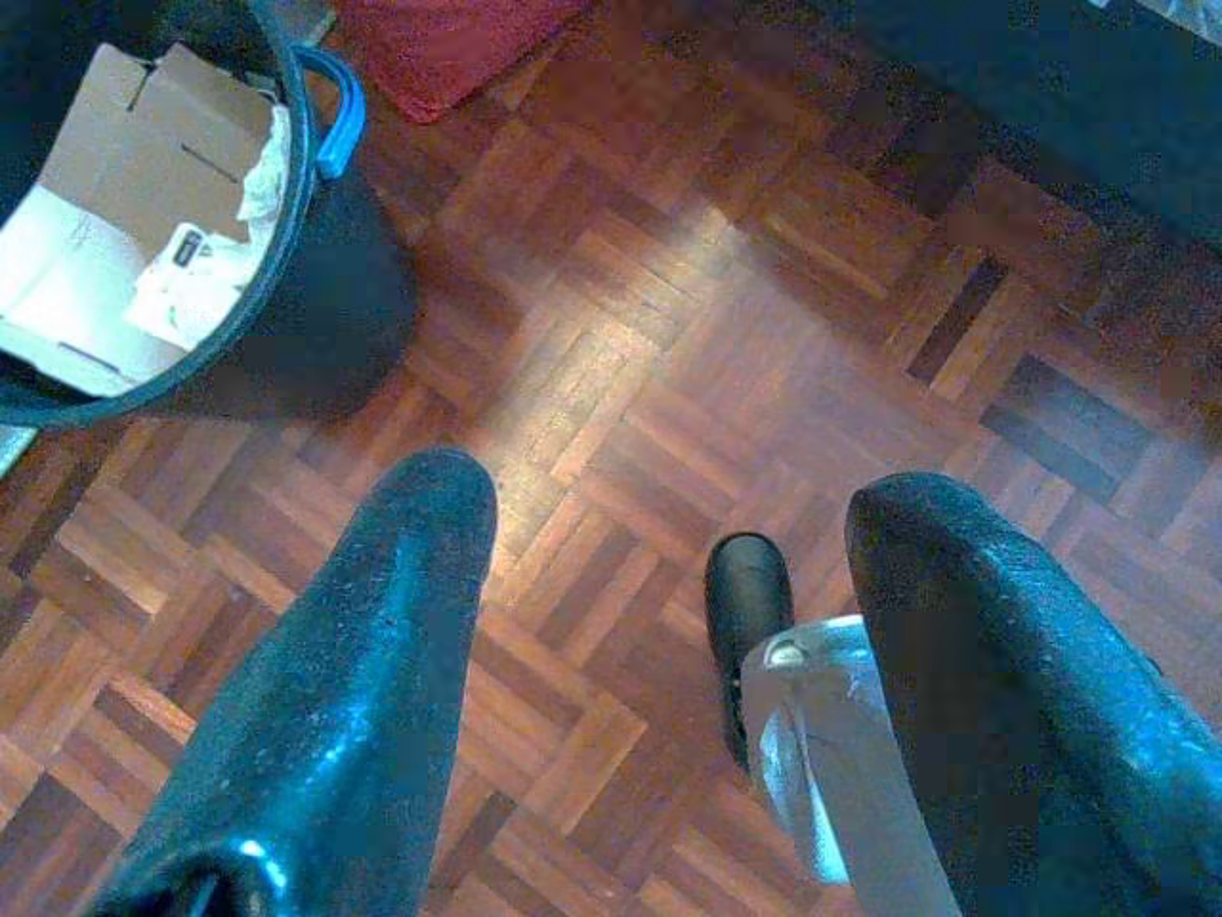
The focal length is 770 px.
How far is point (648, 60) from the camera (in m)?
0.695
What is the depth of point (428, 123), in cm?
70.9
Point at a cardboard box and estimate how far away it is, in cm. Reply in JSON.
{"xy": [159, 144], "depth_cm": 51.6}
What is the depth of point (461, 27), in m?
0.621
